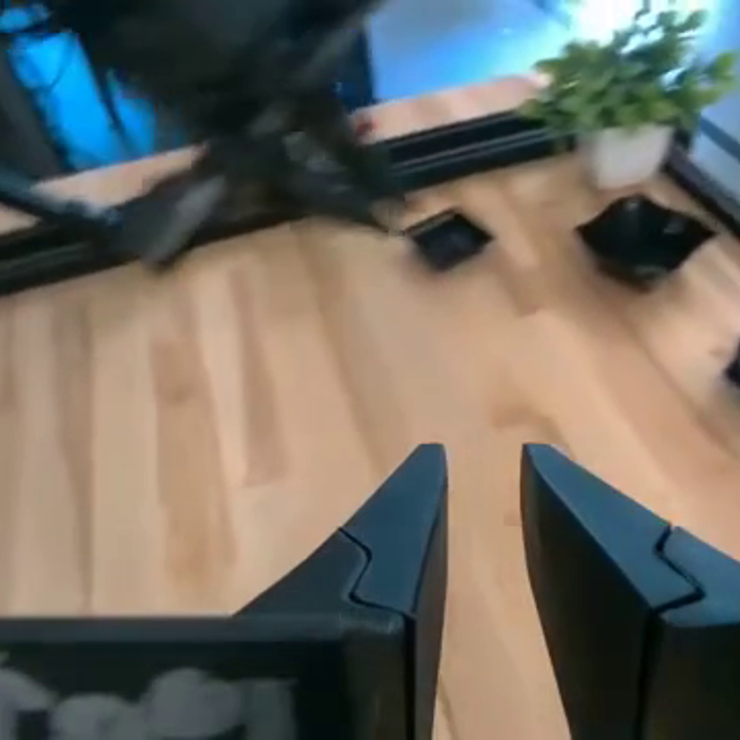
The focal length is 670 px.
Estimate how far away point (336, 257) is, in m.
0.591
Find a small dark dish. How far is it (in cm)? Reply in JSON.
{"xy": [640, 237], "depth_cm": 55.3}
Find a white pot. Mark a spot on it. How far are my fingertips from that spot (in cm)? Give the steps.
Where the fingertips would meet: pixel (499, 480), depth ≈ 10.9 cm
White pot: pixel (623, 153), depth ≈ 59.1 cm
Forward = object depth − fingertip depth = 59.1 − 10.9 = 48.2 cm
Right of the fingertips ≈ 15.7 cm
Down from the fingertips ≈ -20.6 cm
Straight-line distance = √(forward² + right² + down²) = √(48.2² + 15.7² + (-20.6)²) = 54.7 cm
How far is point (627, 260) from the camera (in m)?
0.529
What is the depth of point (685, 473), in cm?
42.1
